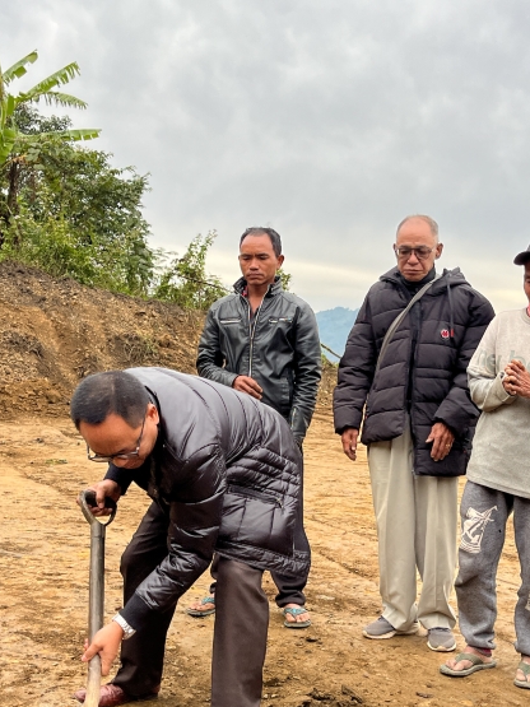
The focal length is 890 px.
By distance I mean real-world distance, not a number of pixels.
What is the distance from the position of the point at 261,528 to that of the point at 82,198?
73.5 ft

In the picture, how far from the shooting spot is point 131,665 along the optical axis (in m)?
3.35

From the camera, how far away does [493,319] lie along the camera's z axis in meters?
4.07

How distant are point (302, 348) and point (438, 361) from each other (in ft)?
2.45

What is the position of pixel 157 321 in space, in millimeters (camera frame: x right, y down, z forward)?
(-1971, -560, 16553)

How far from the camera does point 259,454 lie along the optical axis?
3.09 m

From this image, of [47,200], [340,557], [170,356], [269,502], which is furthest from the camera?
[47,200]

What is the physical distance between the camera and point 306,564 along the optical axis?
3.64 metres

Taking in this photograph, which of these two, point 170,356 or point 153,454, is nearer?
point 153,454

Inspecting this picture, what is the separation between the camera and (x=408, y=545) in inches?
168

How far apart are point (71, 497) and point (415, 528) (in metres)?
4.03

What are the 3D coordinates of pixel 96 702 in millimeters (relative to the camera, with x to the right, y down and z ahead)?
(-506, 1045, 2591)

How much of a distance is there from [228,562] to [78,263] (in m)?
15.6

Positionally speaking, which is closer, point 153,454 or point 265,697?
point 153,454

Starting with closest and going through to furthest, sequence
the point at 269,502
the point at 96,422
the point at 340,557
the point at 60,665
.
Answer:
the point at 96,422 → the point at 269,502 → the point at 60,665 → the point at 340,557

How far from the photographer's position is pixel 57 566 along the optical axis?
531cm

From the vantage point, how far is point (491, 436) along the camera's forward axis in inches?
152

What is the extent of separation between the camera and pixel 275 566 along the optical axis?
120 inches

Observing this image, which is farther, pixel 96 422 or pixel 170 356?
pixel 170 356

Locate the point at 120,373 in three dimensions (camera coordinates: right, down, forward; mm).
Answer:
(-420, 62, 2608)

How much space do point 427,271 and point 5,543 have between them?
3.32m

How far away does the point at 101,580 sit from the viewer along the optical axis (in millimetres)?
2770

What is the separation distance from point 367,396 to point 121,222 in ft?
68.2
